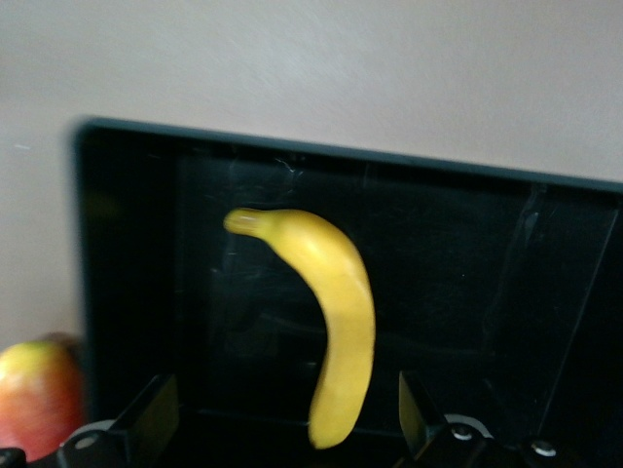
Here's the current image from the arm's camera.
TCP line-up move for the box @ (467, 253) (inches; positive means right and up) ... [+5, +2]
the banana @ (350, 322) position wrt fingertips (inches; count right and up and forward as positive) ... [+1, +0, +3]
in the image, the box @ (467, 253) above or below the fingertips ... above
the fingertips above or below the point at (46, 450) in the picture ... above
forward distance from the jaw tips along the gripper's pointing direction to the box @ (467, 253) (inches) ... 4
